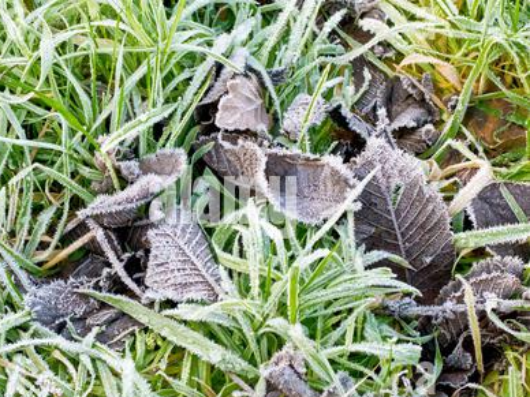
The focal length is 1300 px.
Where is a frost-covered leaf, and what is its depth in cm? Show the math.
Pixel: (179, 334)
Edges: (86, 292), (256, 374)
Apparent size = √((256 - 86)² + (374 - 292)²) = 189 px
Physical size ≈ 8.4 cm
Distance from the camera = focal length · physical size / apparent size = 1300 · 8.4 / 189 = 57.8 cm
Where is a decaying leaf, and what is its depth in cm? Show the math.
Pixel: (405, 217)
Edges: (369, 141), (437, 292)
Apparent size = √((437 - 369)² + (292 - 141)²) = 166 px
Physical size ≈ 7.8 cm
Distance from the camera = focal length · physical size / apparent size = 1300 · 7.8 / 166 = 61.1 cm
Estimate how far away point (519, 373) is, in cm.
57.6
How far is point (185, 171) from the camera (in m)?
0.628
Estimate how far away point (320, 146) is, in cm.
66.1
